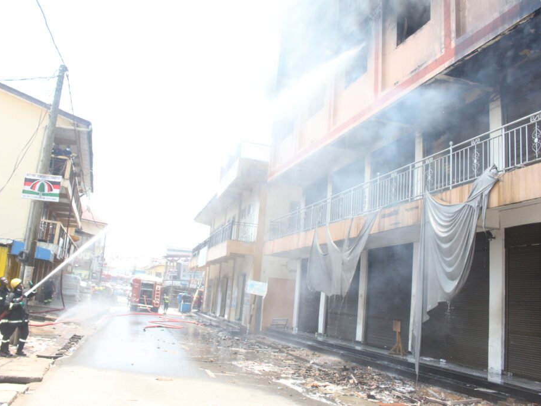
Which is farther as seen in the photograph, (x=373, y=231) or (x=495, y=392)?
(x=373, y=231)

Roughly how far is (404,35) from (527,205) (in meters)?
5.27

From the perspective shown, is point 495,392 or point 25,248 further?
point 25,248

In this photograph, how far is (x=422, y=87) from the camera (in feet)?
31.8

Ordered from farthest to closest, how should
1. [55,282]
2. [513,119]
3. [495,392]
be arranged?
[55,282]
[513,119]
[495,392]

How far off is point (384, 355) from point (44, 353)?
720cm

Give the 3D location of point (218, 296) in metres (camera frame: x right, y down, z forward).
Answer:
(-3.35, 6.08, 29.38)

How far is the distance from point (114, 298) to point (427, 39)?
151 feet

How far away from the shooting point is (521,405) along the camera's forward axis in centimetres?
648

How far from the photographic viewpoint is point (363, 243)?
1074cm

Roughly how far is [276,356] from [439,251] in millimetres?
5942

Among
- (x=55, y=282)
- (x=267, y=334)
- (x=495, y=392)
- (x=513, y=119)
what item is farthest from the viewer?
(x=55, y=282)

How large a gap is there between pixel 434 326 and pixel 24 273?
897cm

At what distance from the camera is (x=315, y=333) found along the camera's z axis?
16.0 meters

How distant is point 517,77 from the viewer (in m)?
8.71

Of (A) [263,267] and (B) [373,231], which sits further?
(A) [263,267]

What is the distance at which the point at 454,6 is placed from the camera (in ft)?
29.0

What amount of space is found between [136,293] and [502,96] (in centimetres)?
2873

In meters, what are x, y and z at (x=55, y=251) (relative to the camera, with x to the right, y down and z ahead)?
(-9.63, 2.16, 20.15)

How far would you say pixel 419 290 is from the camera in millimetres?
8275

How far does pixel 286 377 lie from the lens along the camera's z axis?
8768mm

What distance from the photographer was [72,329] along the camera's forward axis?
1579 cm

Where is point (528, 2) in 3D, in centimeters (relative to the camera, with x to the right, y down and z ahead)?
(394, -306, 707)
